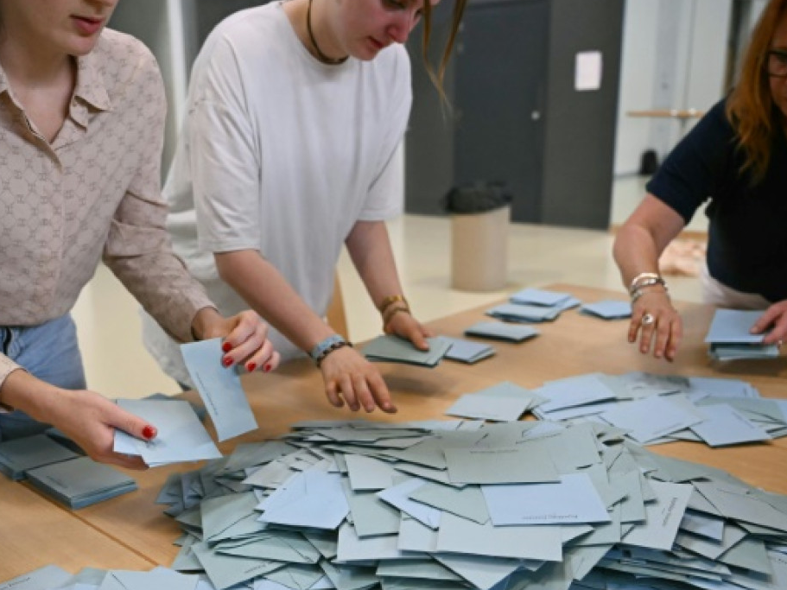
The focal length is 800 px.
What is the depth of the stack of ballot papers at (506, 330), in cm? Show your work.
Edge pixels: (469, 326), (537, 336)
Physical span ≈ 15.5 cm
Apparent span = √((537 − 469)² + (336 − 326)²) = 69 px
Distance from the camera = focal length × physical span / apparent span = 800 × 15.5 / 69 = 179.7 cm
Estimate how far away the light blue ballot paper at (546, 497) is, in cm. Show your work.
Edge pixels: (488, 511), (600, 495)
Physical span ≈ 13.2 cm
Apparent span = √((600 − 488)² + (511 − 495)²) = 113 px
Distance from the camera = focal length × physical span / apparent span = 800 × 13.2 / 113 = 93.5 cm
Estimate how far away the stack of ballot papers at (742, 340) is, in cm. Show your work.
Edge pixels: (708, 346), (778, 346)
Physical span ≈ 14.1 cm
Apparent span = 778 − 708 = 70 px
Distance from the camera = focal length × physical span / apparent span = 800 × 14.1 / 70 = 161.1 cm
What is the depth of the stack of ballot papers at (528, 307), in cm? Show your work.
Edge pixels: (495, 306), (578, 305)
Physical span ≈ 20.6 cm
Apparent span = √((578 − 495)² + (306 − 305)²) = 83 px
Distance from the camera = focal length × physical span / apparent span = 800 × 20.6 / 83 = 198.6 cm
